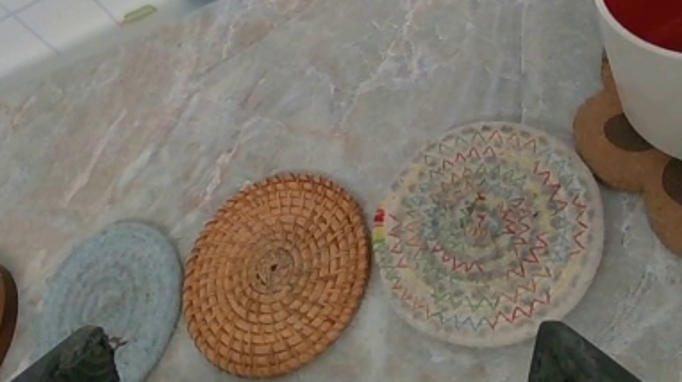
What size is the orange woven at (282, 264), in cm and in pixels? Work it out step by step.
Physical size ≈ 10.8 cm
Endpoints: (220, 369), (333, 181)
Size in pixels = √((333 − 220)² + (369 − 181)²) = 219 px
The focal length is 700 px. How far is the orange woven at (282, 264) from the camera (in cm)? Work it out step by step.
Depth = focal length × physical size ÷ size in pixels = 700 × 10.8 ÷ 219 = 34.5 cm
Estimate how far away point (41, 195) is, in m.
0.484
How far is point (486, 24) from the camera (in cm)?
38.3
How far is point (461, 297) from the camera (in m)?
0.299
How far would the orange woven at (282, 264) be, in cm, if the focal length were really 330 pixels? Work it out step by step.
Depth = focal length × physical size ÷ size in pixels = 330 × 10.8 ÷ 219 = 16.3 cm
